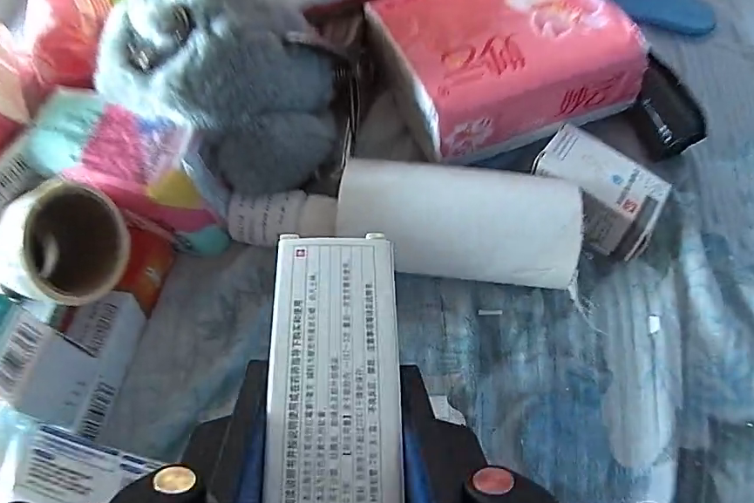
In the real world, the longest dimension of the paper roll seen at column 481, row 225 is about 9.6 centimeters.
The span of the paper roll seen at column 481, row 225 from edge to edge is 4.4 centimeters.
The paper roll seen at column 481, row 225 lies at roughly 20.1 centimeters from the camera.
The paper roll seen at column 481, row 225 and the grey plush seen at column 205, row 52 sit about 12.2 centimeters from each other.
